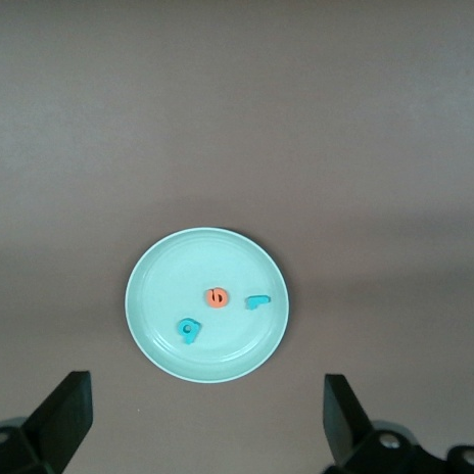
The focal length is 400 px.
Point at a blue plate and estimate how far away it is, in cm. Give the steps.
Location: (201, 339)
Opposite edges: (125, 305), (288, 305)
Span in pixels = 288 - 125 = 163 px
True span: about 19.8 cm
Depth = focal length * true span / span in pixels = 400 * 19.8 / 163 = 48.6 cm
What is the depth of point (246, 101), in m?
0.455
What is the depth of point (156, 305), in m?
0.498
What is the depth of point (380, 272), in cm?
48.7
